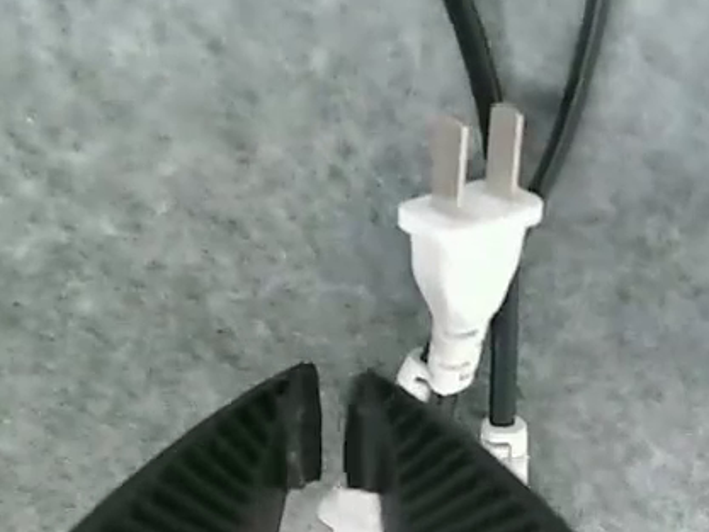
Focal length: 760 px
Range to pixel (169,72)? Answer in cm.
It's roughly 14.0cm from the lens.
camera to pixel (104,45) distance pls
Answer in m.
Somewhere near 0.139m.
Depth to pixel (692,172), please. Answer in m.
I'd say 0.143m.
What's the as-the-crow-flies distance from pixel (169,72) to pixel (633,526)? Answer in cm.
Around 14.5cm.
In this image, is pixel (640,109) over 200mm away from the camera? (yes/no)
No.
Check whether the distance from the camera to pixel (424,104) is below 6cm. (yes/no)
No.
